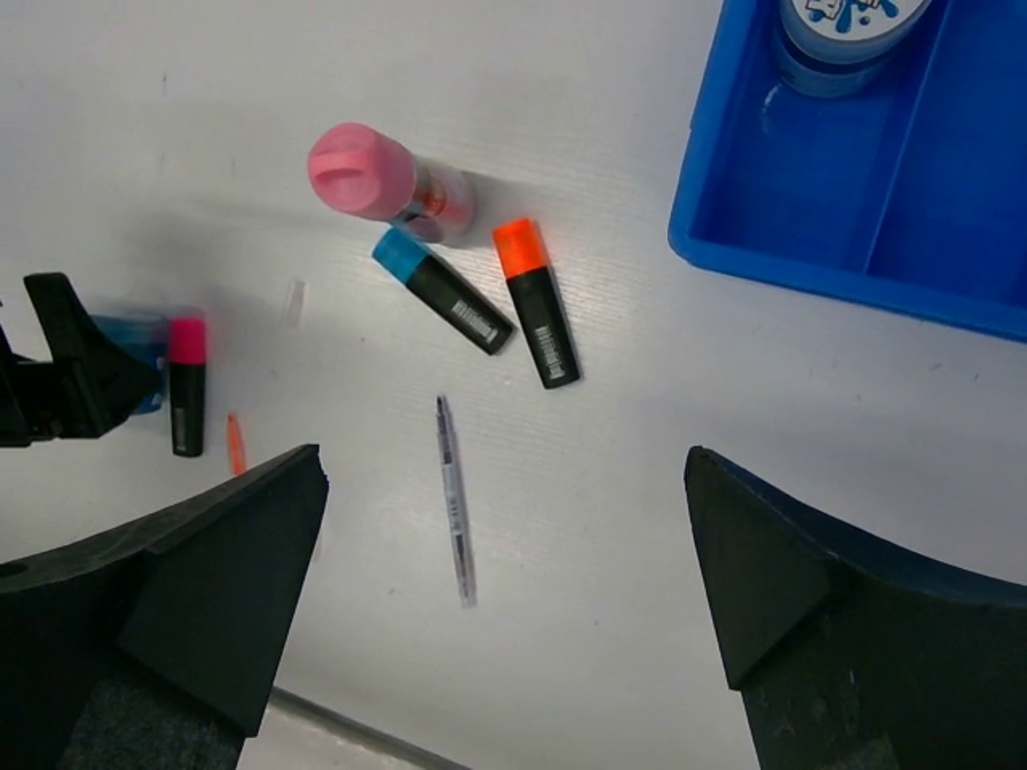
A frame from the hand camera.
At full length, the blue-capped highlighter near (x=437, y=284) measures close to 4 inches.
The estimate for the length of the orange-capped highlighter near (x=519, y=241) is 4 inches.
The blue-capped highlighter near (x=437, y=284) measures 1 inch across.
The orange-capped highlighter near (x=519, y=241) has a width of 1 inch.
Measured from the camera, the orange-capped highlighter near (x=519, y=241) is 15 inches away.
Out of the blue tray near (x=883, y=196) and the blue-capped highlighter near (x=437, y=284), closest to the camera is the blue tray.
